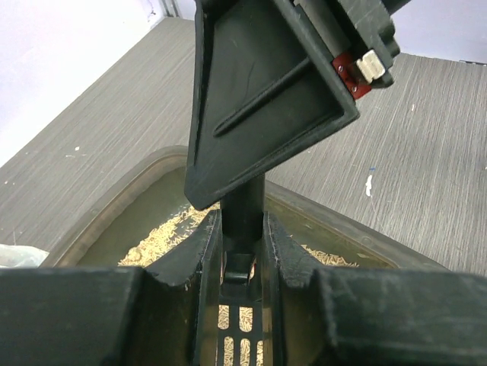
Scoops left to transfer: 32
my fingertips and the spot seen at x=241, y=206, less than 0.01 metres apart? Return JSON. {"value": false}
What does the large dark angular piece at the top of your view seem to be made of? It seems to be made of black plastic.
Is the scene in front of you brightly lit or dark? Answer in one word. Bright
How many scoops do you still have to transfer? 32 scoops
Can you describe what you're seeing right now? Black gripper parts and a dark angular piece are in front of a dark rounded container holding small tan grains, on a grey wood-grain surface.
